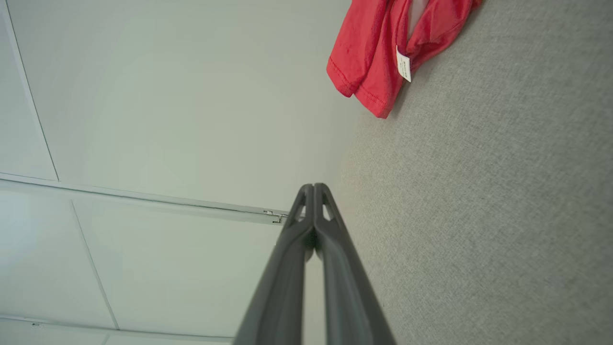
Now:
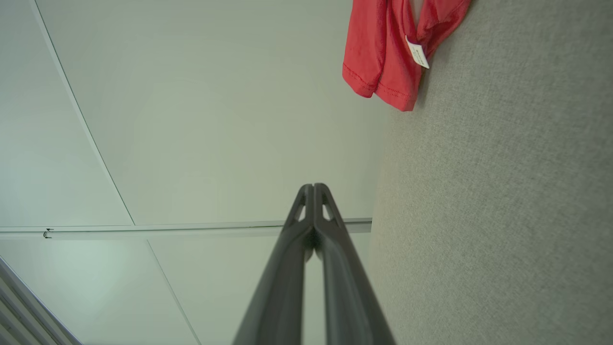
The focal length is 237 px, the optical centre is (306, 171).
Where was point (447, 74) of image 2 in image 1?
[424, 91]
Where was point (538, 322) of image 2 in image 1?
[463, 324]
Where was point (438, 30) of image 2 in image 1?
[425, 49]
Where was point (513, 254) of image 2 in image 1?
[452, 263]
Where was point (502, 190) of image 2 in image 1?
[453, 205]
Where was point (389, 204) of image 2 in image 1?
[345, 203]
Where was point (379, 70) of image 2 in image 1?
[364, 72]
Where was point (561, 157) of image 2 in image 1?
[510, 183]
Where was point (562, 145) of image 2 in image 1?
[513, 173]
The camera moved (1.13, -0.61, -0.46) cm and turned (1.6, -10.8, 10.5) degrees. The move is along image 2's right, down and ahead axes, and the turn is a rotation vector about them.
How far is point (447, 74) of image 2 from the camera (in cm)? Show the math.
Match in image 1: (424, 91)
Lens distortion: small
Corrected for the turn = (424, 91) rotated by (-1.6, 10.8, -10.5) degrees = (465, 63)
Shift in x = 465 - 447 = 18 px
Pixels from centre = 465 - 306 = 159 px
Depth = (focal length · move right - pixels from centre · move ahead) / shift = (237 · 1.13 - 159 · (-0.46)) / 18 = (267.81 - (-73.14)) / 18 = 340.95 / 18 = 18.9 cm
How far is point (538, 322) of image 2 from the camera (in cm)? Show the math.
Match in image 1: (463, 324)
Lens distortion: too large to triangulate
Estimated depth ≈ 13.0 cm
